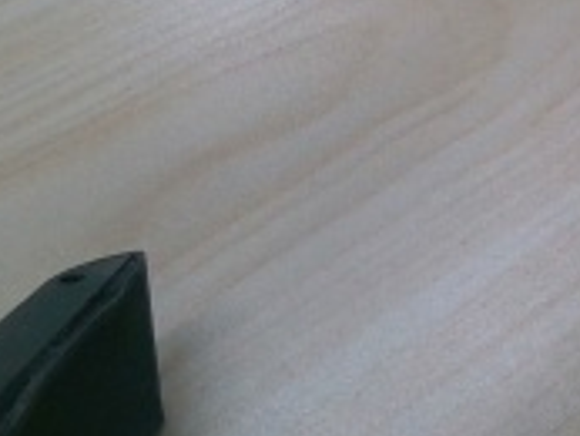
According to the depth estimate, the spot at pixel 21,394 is 65 mm from the camera.
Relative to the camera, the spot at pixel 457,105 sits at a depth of 128 mm.
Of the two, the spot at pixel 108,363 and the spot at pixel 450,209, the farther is the spot at pixel 450,209.
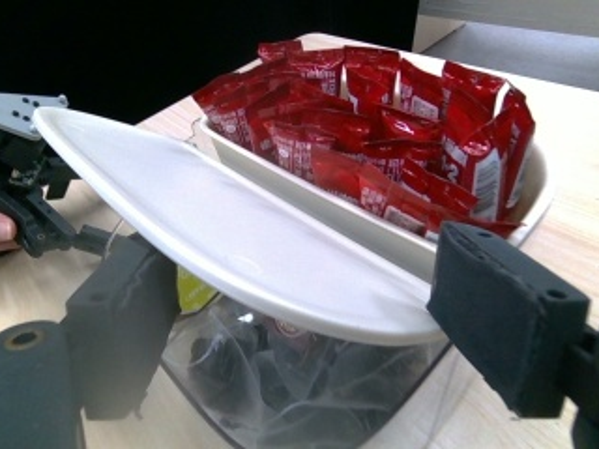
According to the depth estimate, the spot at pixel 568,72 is 1568 mm from the camera.
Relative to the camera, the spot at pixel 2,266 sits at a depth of 356 mm.
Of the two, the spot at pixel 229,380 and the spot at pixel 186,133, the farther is the spot at pixel 186,133.
